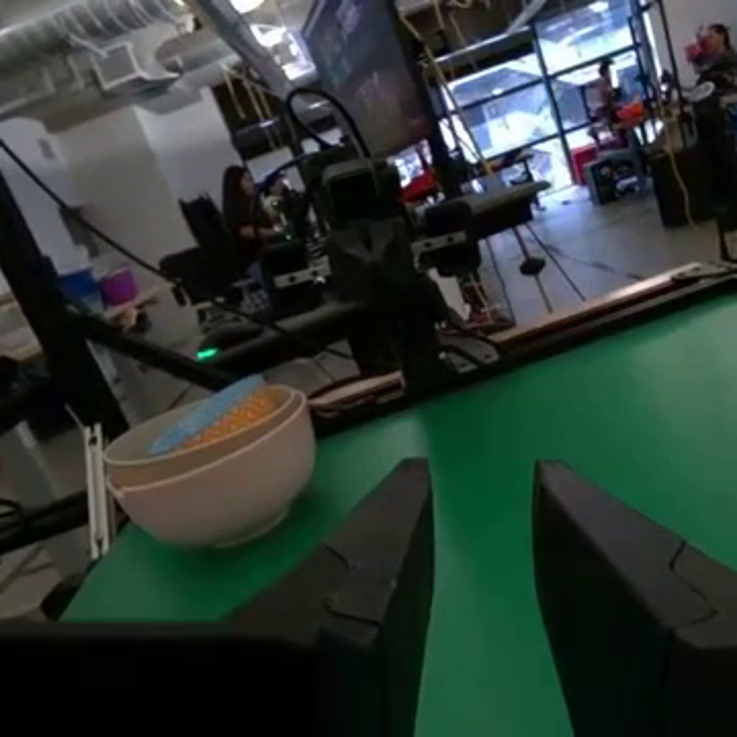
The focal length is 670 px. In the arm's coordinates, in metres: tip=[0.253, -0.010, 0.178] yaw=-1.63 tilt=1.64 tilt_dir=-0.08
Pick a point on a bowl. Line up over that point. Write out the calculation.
Bowl: pixel (213, 508)
Where the gripper would land: below the image
Offset right in the image ≈ -0.224 m
Offset up in the image ≈ 0.363 m
Image right, in the arm's axes = (cos(yaw), sin(yaw)) = (cos(-1.63), sin(-1.63)) = (-0.059, -0.998)
Image up, in the arm's axes = (-sin(yaw), cos(yaw)) = (0.998, -0.059)
Move = offset right × image right + offset up × image up = -0.224 × (-0.059, -0.998) + 0.363 × (0.998, -0.059) = (0.375, 0.202) m
New position = tip + move = (0.253, -0.010) + (0.375, 0.202) = (0.628, 0.192) m
Length of the move = √(0.375² + 0.202²) = 0.426 m
Lined up before the move (within 0.02 m)? 0.426 ≥ 0.02, so no
